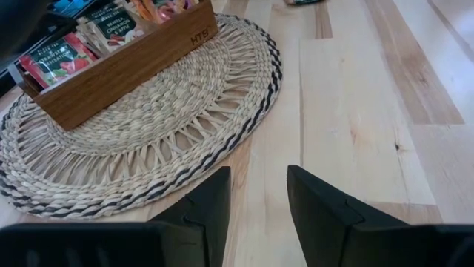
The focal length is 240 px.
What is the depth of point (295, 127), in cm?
22.6
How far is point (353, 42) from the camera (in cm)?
29.5
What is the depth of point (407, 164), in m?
0.183
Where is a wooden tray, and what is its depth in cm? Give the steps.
Pixel: (71, 100)
Edges: (33, 100), (203, 42)
Size in the image = sqrt((203 - 33)^2 + (100 - 42)^2) = 180 px
True size ≈ 20.7 cm
Depth = focal length * true size / size in the image = 240 * 20.7 / 180 = 27.6 cm
